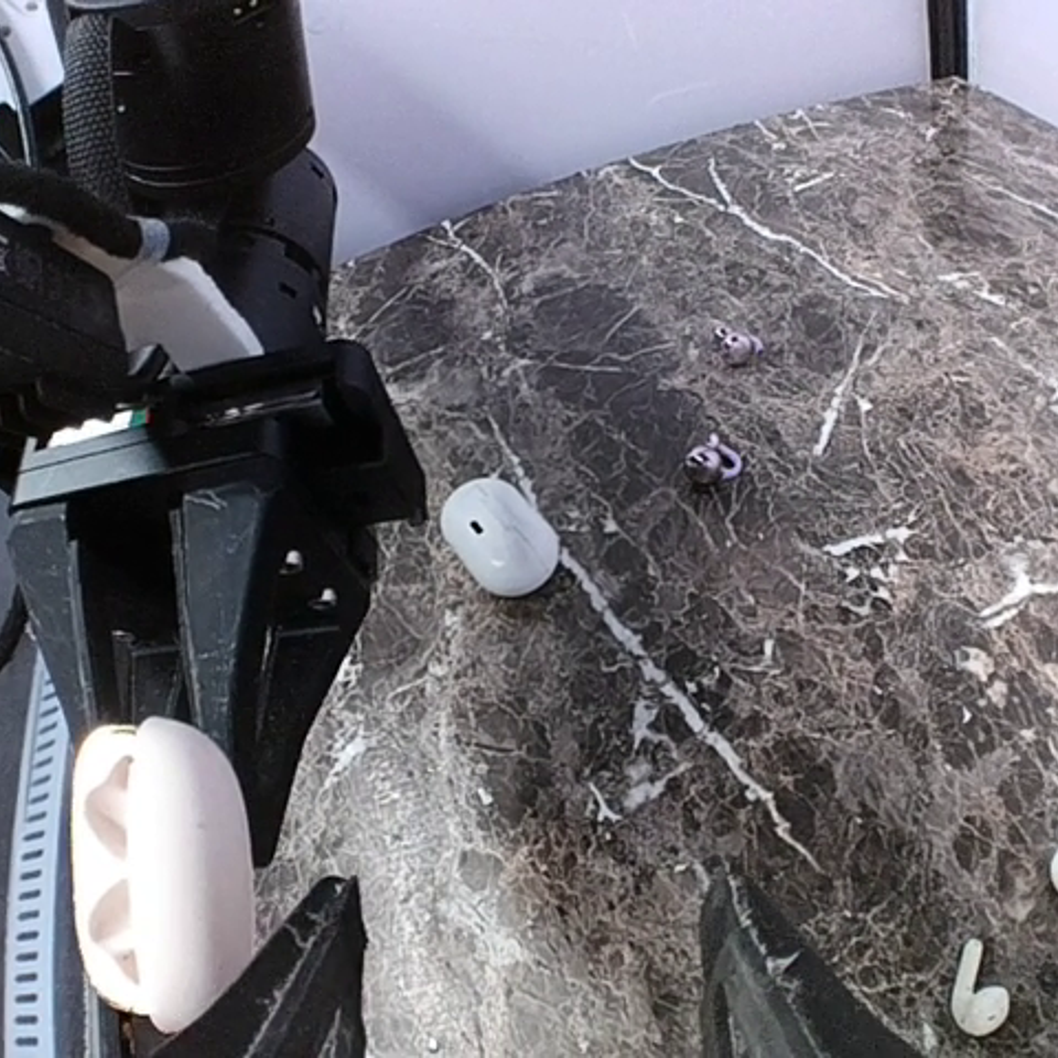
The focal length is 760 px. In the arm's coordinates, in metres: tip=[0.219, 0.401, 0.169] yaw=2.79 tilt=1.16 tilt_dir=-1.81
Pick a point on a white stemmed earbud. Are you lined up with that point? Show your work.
White stemmed earbud: pixel (979, 1008)
Spot straight below the gripper: (657, 996)
Gap right in the picture ~ 0.100 m
Gap up in the picture ~ -0.022 m
Picture right, in the arm's axes = (cos(yaw), sin(yaw)) = (cos(2.79), sin(2.79)) = (-0.939, 0.344)
Picture up, in the arm's axes = (-sin(yaw), cos(yaw)) = (-0.344, -0.939)
Move = gap right * picture right + gap up * picture up = 0.100 * (-0.939, 0.344) + (-0.022) * (-0.344, -0.939) = (-0.086, 0.055) m
Goal = tip + move = (0.219, 0.401) + (-0.086, 0.055) = (0.133, 0.456) m
Length of the move = sqrt((-0.086)**2 + 0.055**2) = 0.102 m
Lined up (within 0.02 m)? 0.102 >= 0.02, so no
